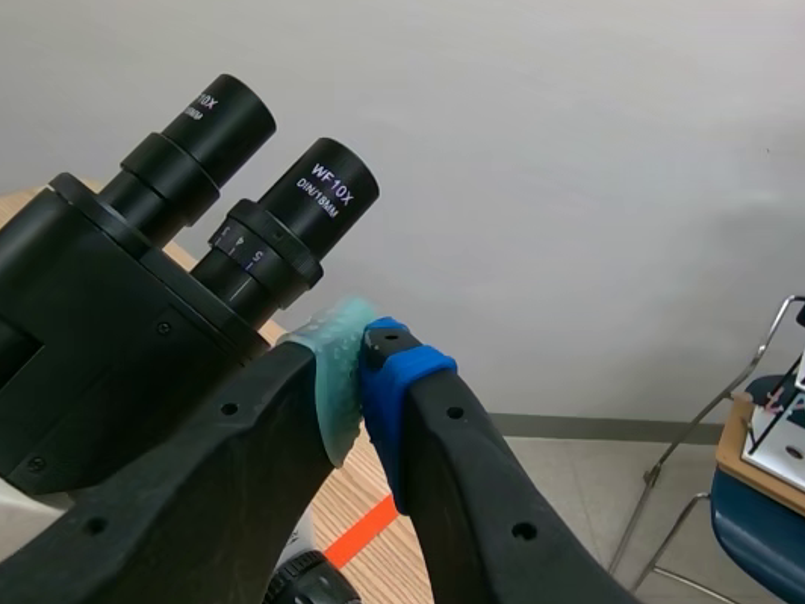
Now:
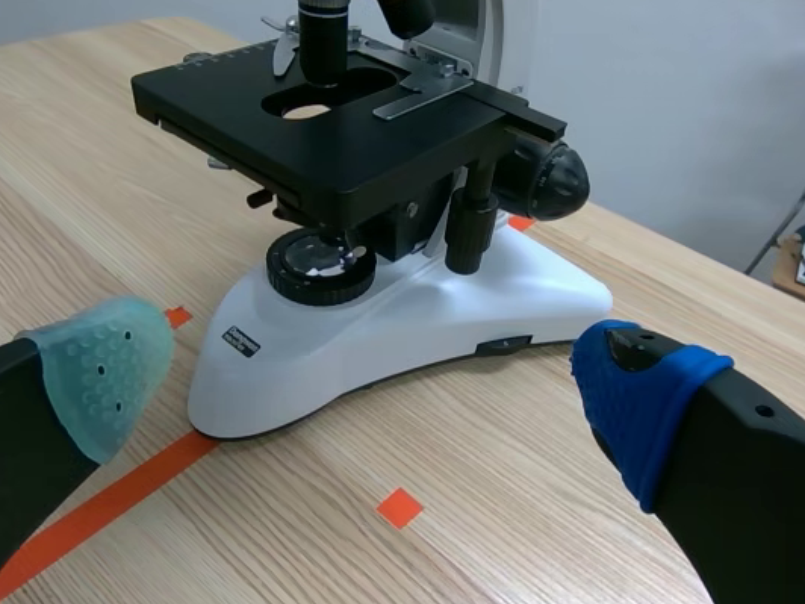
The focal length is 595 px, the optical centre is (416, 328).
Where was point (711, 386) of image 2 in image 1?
on the gripper
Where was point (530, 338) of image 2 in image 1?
out of view
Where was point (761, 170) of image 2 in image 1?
[720, 308]
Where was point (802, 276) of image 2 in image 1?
[748, 454]
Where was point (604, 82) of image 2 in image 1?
[552, 223]
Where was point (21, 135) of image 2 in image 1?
out of view
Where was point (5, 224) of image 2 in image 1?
out of view
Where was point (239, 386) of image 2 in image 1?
out of view
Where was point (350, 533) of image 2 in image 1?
out of view
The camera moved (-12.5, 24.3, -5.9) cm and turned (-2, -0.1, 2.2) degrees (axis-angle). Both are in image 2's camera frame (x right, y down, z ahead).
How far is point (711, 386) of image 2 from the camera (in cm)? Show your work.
Match in image 1: it moves with the camera, so can't triangulate
Depth ≈ 8.9 cm
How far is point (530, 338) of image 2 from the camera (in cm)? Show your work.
Match in image 1: out of view, so can't triangulate
Depth ≈ 41.3 cm
